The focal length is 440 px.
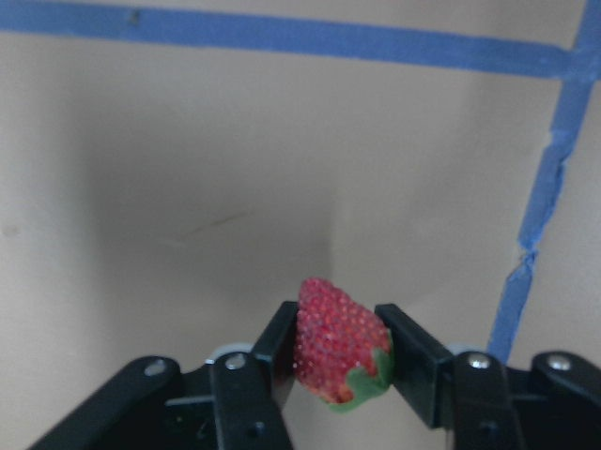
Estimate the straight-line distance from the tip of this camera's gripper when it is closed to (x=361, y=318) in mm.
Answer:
34

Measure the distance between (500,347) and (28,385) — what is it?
19.3 cm

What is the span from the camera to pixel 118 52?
135 millimetres

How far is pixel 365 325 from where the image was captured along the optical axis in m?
0.125

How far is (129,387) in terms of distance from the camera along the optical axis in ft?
0.323

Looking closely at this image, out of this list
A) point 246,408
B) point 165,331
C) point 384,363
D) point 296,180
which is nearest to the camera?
point 246,408

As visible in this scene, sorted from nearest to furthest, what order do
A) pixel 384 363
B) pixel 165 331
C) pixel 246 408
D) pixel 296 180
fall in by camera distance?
pixel 246 408 < pixel 384 363 < pixel 296 180 < pixel 165 331

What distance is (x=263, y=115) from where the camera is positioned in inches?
5.53

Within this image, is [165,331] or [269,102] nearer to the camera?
[269,102]

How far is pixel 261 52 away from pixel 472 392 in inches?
4.27

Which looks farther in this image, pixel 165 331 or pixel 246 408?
pixel 165 331

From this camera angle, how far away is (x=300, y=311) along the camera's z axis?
134 mm

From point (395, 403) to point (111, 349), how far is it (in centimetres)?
11.8

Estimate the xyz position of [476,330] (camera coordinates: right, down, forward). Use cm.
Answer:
(6.5, 4.1, 16.9)

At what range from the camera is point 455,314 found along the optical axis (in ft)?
0.546

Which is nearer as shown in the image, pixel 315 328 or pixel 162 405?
pixel 162 405

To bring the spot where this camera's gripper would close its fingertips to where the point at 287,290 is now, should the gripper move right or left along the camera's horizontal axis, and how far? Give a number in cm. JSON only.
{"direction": "left", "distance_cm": 1.9}

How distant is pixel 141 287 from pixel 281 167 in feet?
0.232

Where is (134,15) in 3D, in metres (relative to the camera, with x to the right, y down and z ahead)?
(-0.052, -0.062, 0.130)

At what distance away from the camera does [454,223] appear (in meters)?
0.153

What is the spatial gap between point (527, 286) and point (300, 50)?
11.6 cm

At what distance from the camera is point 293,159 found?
145 millimetres

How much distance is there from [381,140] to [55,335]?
146 mm

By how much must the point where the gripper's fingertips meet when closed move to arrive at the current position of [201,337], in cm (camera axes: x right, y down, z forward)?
(-5.3, 0.6, 1.2)

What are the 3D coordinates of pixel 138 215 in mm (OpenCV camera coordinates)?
(-59, -3, 154)

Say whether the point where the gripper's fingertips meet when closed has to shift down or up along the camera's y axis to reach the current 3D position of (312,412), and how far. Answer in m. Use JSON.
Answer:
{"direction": "down", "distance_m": 0.041}

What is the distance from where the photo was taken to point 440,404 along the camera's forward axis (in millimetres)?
88
